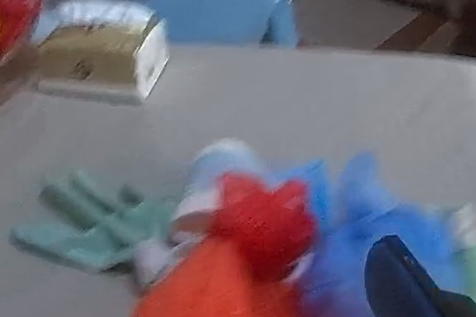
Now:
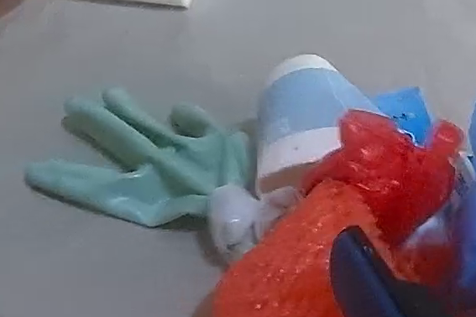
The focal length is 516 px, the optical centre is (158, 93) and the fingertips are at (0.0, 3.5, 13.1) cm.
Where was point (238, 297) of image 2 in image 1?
[145, 311]
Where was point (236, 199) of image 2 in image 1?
[155, 248]
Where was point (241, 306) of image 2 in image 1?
out of view
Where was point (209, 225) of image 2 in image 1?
[136, 268]
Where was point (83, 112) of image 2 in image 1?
[53, 187]
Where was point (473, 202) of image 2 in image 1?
[323, 247]
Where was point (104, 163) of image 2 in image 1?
[67, 224]
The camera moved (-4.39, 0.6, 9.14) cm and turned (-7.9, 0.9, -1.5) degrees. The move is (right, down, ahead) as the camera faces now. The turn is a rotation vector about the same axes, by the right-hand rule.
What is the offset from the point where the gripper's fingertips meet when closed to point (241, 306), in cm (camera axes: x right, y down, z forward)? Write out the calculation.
Same point in image 1: out of view, so can't triangulate
Depth by eye ≈ 13.1 cm
Right of the camera ≈ 2.2 cm
Down from the camera ≈ 5.8 cm
From the fingertips = (right, down, depth) - fingertips = (2.2, 5.8, 13.1) - (0.0, 3.5, 13.1) = (2.2, 2.3, 0.0) cm
Between the fingers? no
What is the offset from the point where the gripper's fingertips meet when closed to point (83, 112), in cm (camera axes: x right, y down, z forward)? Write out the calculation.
Same point in image 1: (53, 187)
Lens distortion: too large to triangulate
Depth by eye ≈ 28.7 cm
Right of the camera = (x - centre x) · depth / focal length = (83 - 158) · 28.7 / 516 = -4.2 cm
Down from the camera = (y - centre y) · depth / focal length = (112 - 93) · 28.7 / 516 = 1.1 cm
From the fingertips = (right, down, depth) - fingertips = (-4.2, 1.1, 28.7) - (0.0, 3.5, 13.1) = (-4.2, -2.4, 15.6) cm
Between the fingers? no
